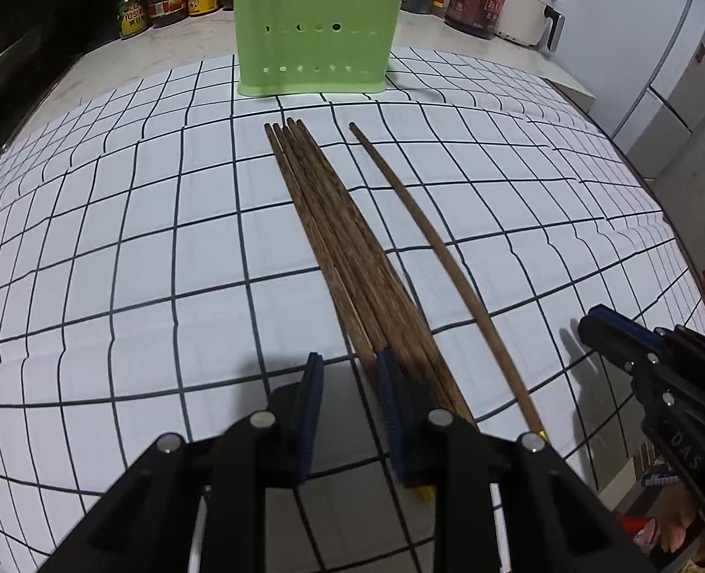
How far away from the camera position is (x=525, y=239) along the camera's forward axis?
0.183m

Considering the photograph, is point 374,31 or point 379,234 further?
point 374,31

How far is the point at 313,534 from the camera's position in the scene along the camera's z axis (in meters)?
0.098

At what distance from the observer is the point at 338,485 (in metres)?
0.110

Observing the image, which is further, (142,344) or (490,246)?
(490,246)

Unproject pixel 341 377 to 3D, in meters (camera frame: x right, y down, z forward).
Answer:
(-0.005, 0.040, 0.132)

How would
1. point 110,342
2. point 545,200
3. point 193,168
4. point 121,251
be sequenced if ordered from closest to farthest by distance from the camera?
point 110,342
point 121,251
point 193,168
point 545,200

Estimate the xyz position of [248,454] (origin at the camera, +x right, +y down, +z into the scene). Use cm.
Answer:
(-2.5, 4.1, 6.4)

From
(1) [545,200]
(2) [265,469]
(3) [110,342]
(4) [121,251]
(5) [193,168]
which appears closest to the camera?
(2) [265,469]

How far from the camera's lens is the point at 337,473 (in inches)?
4.43

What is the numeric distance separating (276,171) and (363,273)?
0.091 metres

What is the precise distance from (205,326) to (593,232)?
290 mm

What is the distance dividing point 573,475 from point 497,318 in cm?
11.0

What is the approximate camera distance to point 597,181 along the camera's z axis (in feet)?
0.805

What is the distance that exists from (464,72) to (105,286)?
1.446 feet

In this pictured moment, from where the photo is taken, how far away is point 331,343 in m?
0.138

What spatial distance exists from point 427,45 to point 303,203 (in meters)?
0.397

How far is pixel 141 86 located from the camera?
0.237m

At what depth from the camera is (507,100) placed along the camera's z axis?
0.280 meters

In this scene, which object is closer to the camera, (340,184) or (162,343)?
(162,343)

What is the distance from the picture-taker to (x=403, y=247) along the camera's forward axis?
165 mm

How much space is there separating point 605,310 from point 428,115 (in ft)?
0.690

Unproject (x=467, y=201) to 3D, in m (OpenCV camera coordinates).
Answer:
(0.077, -0.057, 0.191)
